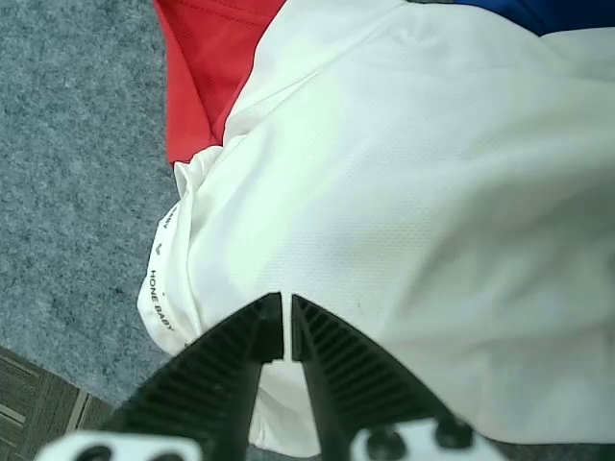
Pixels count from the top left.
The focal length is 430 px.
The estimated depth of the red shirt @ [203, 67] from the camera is 0.23m.
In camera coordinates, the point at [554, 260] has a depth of 0.16m.
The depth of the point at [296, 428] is 0.20m.
